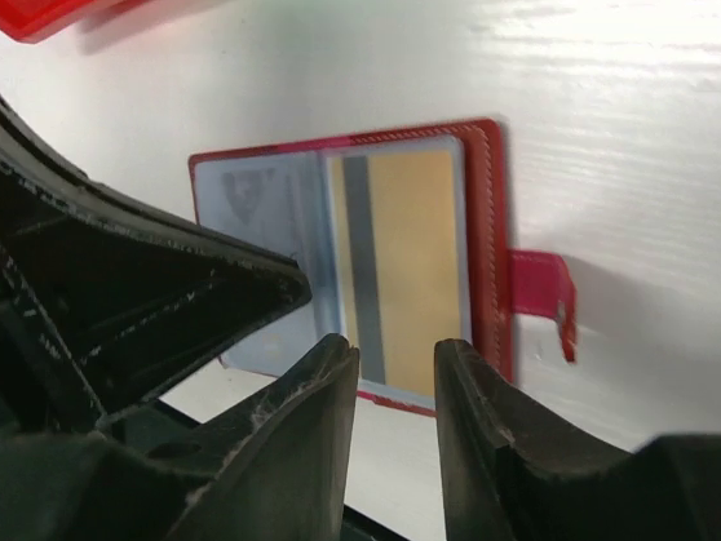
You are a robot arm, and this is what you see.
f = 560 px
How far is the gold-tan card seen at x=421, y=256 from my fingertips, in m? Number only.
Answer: 0.053
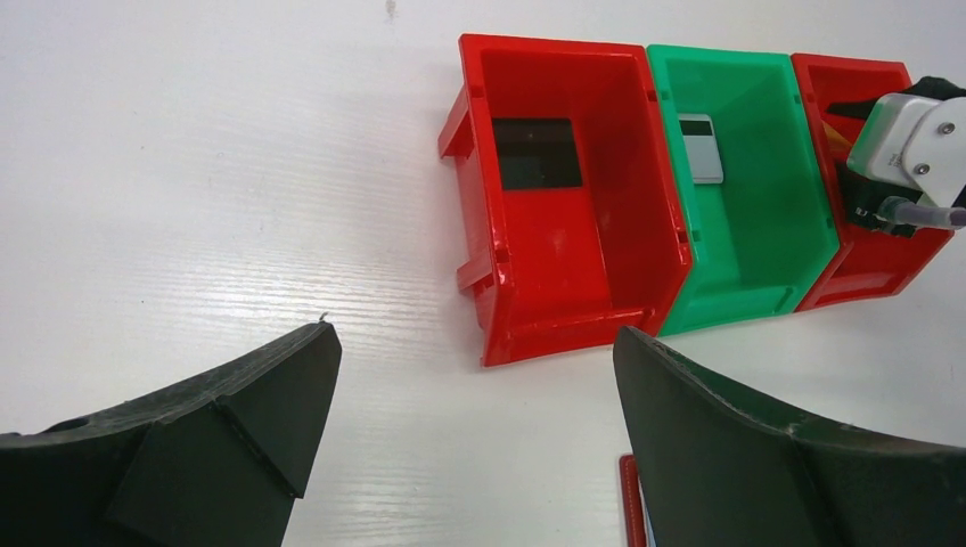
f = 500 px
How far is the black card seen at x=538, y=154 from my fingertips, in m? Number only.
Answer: 0.232
